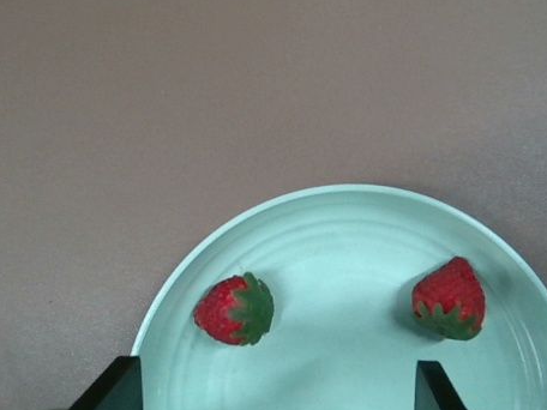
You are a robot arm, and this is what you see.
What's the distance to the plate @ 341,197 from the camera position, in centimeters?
21
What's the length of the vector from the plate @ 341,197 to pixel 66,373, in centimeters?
16
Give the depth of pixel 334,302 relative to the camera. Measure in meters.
0.22
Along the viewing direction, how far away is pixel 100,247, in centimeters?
24
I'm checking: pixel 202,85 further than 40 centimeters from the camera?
no
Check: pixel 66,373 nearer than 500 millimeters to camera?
yes
